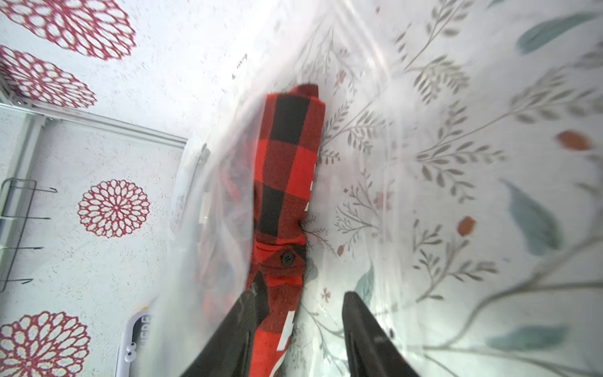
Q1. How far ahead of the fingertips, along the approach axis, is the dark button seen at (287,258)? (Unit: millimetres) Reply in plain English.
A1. Estimated 78 mm.

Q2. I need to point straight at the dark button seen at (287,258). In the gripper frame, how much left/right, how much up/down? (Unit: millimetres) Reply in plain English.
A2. The gripper should go 11 mm left and 51 mm down.

